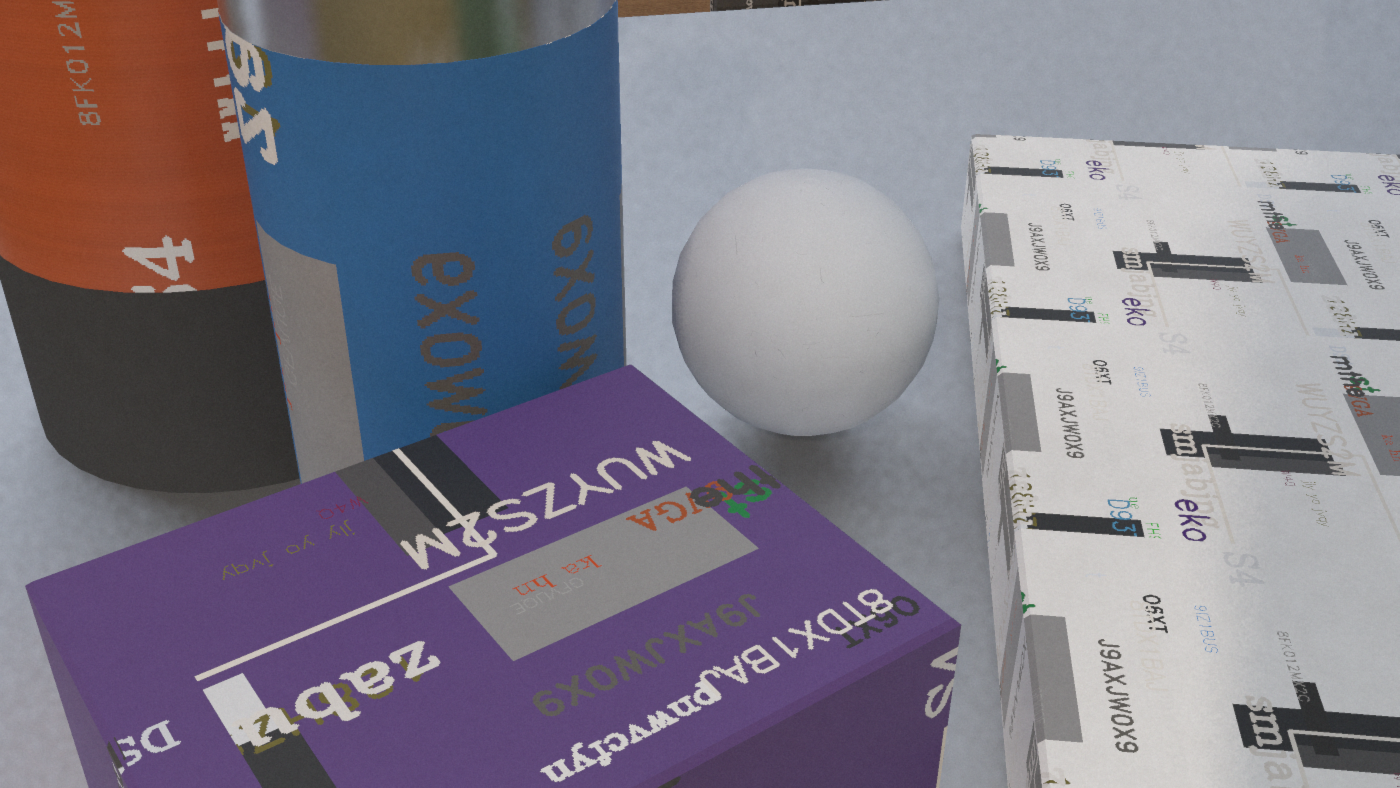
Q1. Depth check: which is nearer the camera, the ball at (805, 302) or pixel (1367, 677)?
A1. Pixel (1367, 677) is closer.

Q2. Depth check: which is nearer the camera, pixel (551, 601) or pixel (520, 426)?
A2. Pixel (551, 601) is closer.

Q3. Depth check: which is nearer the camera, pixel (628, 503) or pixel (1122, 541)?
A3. Pixel (628, 503) is closer.

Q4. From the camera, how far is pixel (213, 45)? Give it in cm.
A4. Roughly 21.9 cm from the viewpoint.

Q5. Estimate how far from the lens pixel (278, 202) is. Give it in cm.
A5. The camera is 19.1 cm from pixel (278, 202).

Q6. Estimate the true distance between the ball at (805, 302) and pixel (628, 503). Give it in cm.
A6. Straight line: 7.5 cm.

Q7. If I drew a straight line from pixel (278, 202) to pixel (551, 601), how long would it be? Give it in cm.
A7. Straight line: 6.6 cm.

